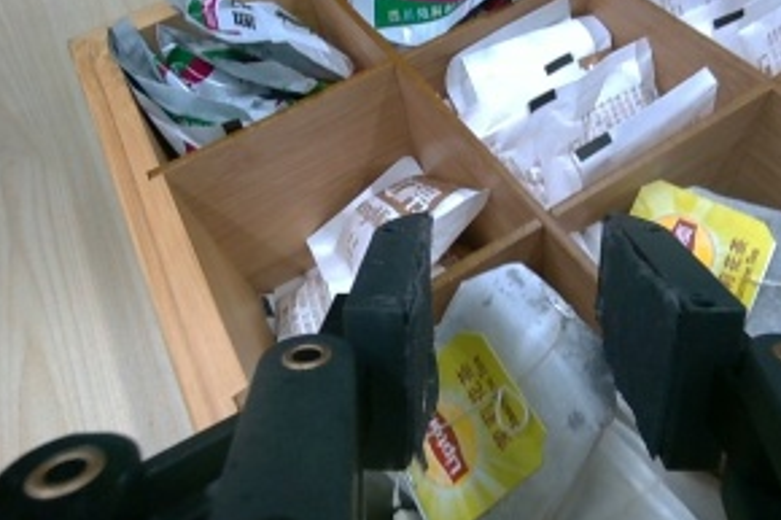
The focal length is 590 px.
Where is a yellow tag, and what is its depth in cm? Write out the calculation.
Position in the image: (728, 241)
Opposite edges: (653, 183), (764, 273)
Span in pixels = √((764 − 653)² + (273 − 183)²) = 143 px
Real span ≈ 3.1 cm
Depth = focal length × real span / span in pixels = 590 × 3.1 / 143 = 12.8 cm
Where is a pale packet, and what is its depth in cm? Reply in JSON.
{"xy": [405, 192], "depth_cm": 16.5}
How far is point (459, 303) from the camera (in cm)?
11.5
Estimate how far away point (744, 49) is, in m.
0.175
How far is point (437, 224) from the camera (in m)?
0.143
